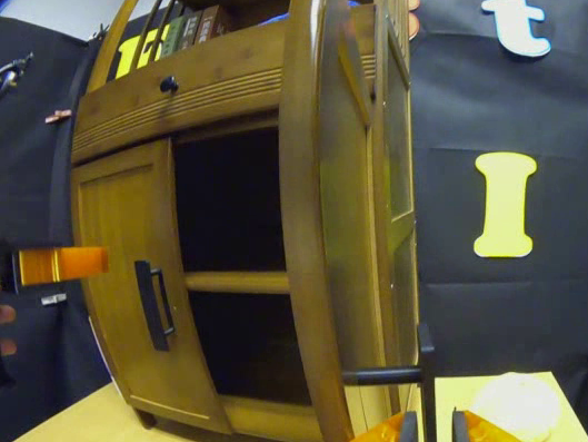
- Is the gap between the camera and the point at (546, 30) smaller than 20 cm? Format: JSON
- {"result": false}
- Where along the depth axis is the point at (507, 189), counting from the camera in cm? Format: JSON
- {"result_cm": 28.4}
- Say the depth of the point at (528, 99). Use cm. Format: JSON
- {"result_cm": 27.5}
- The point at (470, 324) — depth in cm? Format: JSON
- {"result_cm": 29.9}
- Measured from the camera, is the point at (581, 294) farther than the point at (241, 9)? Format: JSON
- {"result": false}
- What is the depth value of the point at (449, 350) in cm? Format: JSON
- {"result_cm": 30.7}
